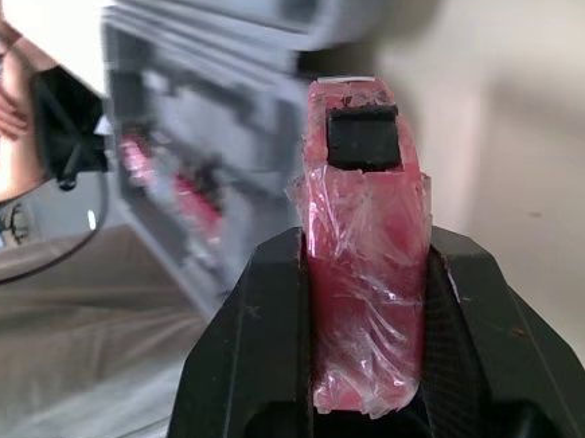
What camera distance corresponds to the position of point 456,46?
0.381ft

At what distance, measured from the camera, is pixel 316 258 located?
78 millimetres

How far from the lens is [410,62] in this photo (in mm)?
127

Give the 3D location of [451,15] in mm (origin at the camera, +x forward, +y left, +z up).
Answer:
(115, -35, 46)

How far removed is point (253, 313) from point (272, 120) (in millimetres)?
111

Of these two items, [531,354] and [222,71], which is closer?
[531,354]

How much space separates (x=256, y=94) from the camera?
0.170 m

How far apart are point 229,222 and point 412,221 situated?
0.140 metres

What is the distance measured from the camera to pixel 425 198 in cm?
7.7

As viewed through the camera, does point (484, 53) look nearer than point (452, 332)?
No

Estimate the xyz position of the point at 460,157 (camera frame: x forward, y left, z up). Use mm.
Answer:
(123, -40, 15)

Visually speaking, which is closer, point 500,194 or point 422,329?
point 422,329

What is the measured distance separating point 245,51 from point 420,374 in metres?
0.117

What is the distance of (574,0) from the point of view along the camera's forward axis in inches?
3.63

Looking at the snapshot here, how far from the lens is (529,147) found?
4.19 inches

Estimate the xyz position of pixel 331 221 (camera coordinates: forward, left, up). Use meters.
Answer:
(0.077, -0.006, 0.000)

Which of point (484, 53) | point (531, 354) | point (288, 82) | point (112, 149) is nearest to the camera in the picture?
point (531, 354)

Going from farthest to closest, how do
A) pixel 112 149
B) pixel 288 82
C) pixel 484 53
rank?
pixel 112 149 → pixel 288 82 → pixel 484 53

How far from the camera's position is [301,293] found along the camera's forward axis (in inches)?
2.84

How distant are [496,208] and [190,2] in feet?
0.461

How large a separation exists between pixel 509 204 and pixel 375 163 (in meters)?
0.050

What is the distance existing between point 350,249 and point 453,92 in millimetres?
62

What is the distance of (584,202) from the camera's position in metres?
0.098
